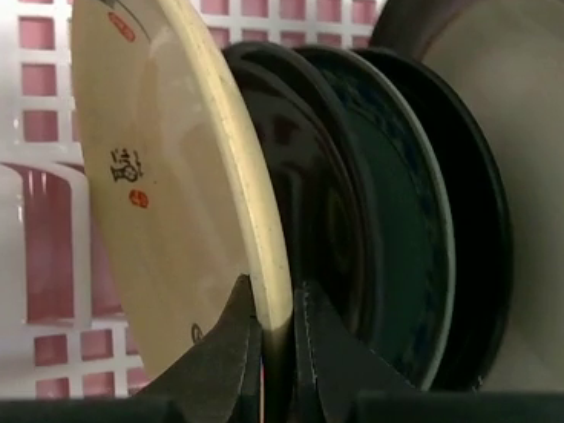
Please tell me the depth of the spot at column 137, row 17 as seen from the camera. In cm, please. approx. 16.2 cm
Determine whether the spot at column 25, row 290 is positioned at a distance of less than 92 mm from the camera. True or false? false
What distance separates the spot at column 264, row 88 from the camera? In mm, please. approx. 197 mm
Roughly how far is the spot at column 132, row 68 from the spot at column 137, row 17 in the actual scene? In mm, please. approx. 21 mm
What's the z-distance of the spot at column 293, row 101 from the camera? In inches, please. approx. 7.4 in
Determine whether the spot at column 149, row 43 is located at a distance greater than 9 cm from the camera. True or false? true
